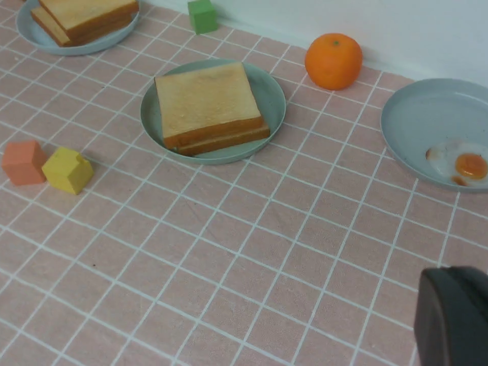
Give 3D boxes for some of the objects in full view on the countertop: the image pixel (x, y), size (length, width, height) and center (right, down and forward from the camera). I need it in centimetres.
- yellow block: [66, 170]; [3.9, 3.7, 3.8]; [-20.1, -1.0, 54.6] cm
- orange block: [22, 162]; [3.8, 3.5, 4.0]; [-25.2, -2.1, 55.6] cm

